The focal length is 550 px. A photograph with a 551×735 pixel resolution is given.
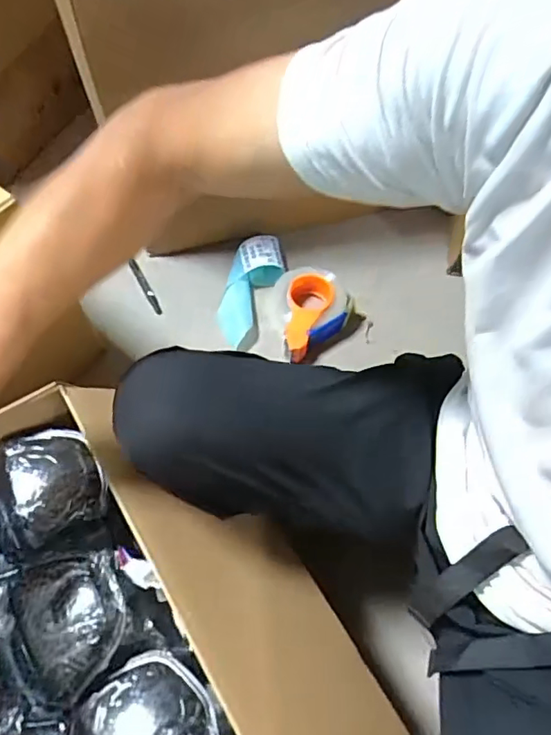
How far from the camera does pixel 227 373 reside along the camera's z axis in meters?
0.476

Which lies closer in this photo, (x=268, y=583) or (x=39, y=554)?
(x=39, y=554)

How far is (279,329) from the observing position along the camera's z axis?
38.37 inches

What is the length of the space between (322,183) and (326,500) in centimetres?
28.7

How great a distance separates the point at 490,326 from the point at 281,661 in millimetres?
390

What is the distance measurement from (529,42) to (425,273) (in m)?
0.770

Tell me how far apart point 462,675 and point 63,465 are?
1.421 feet

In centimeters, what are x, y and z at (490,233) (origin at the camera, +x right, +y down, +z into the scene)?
(11.3, -7.0, 28.8)

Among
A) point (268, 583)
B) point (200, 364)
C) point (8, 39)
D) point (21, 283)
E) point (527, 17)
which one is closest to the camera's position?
point (527, 17)

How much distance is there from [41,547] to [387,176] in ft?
1.496

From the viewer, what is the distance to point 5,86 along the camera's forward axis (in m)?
1.057

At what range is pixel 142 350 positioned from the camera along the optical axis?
0.998 m

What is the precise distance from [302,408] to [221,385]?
2.90 inches

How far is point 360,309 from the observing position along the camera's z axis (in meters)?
1.013

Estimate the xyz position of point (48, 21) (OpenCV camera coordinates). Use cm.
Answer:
(-36.5, -55.7, 88.7)

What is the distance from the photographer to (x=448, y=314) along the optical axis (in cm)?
103.5

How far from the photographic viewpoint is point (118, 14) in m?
0.717

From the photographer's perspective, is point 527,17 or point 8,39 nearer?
point 527,17

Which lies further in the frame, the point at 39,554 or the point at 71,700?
the point at 39,554

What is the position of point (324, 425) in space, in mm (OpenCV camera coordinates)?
(44, 52, 494)

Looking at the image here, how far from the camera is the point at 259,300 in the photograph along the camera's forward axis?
1.066 m

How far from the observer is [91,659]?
0.475 m

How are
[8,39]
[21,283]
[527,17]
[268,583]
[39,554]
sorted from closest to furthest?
[527,17], [21,283], [39,554], [268,583], [8,39]
